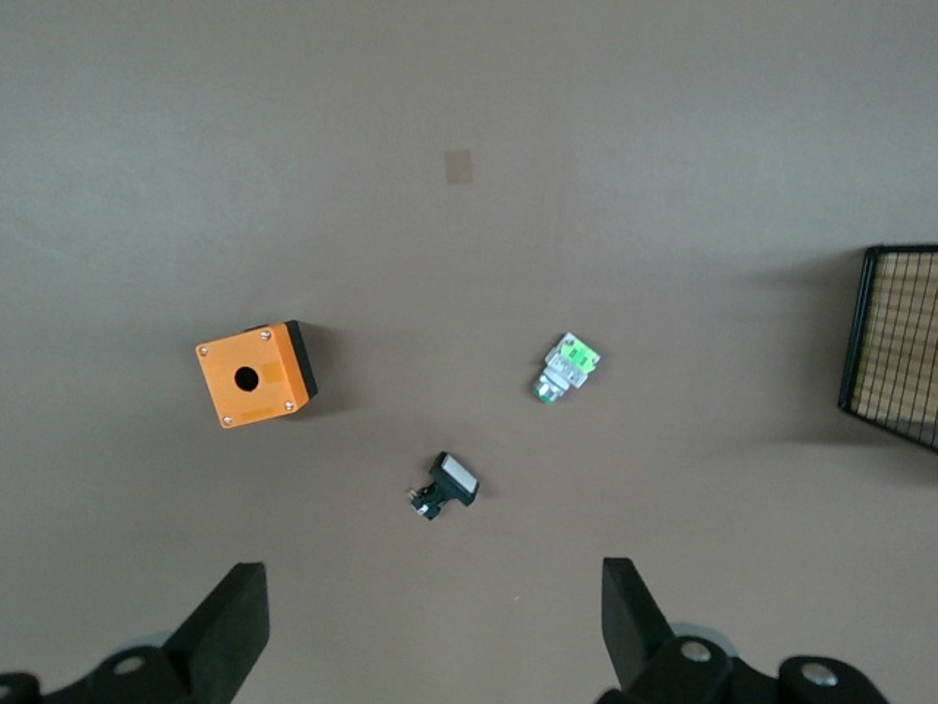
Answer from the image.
Q1. Could you work out the full three-part move from my fingertips to the orange box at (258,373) in inches? Use a full sentence.
A1. From the current fingertip position, the orange box is reached by moving 6.9 inches to the left, 0.8 inches up and 12.8 inches forward.

